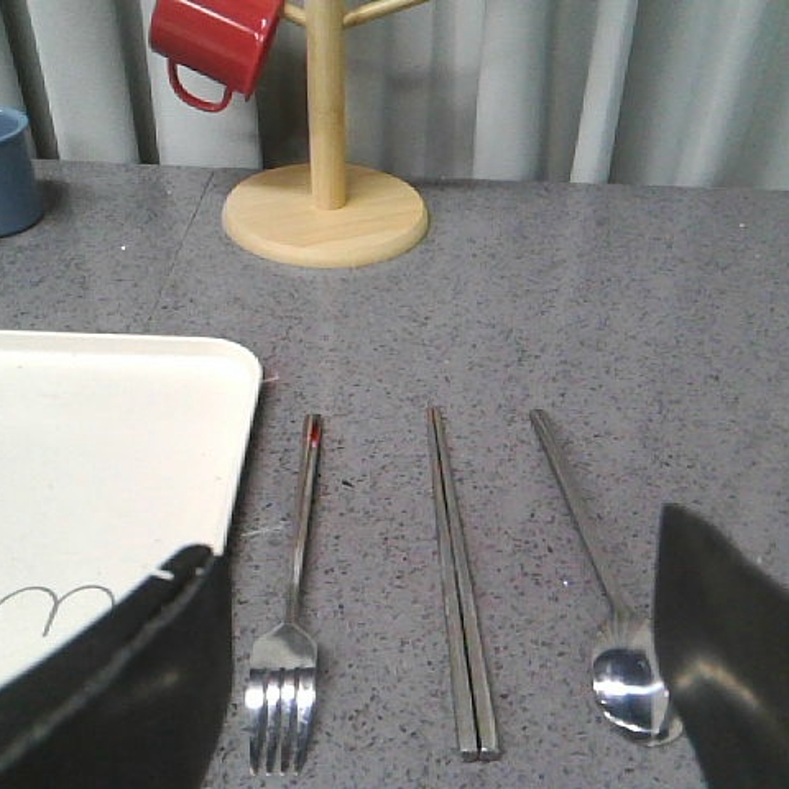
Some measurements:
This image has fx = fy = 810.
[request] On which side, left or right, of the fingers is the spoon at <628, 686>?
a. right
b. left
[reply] a
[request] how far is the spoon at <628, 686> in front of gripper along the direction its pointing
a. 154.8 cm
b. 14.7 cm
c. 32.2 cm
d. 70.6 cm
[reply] b
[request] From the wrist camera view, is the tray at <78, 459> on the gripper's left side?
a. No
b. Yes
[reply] b
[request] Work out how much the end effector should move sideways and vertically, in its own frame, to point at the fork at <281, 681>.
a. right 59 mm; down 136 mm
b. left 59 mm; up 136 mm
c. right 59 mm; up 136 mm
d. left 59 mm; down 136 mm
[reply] d
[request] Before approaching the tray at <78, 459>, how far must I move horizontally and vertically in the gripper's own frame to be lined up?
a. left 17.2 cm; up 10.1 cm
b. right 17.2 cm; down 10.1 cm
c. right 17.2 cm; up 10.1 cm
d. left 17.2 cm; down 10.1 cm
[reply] d
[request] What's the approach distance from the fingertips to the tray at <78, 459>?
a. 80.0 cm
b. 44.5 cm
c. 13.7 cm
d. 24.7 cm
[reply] d
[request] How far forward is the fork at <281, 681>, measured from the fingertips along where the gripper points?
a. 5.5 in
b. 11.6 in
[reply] a
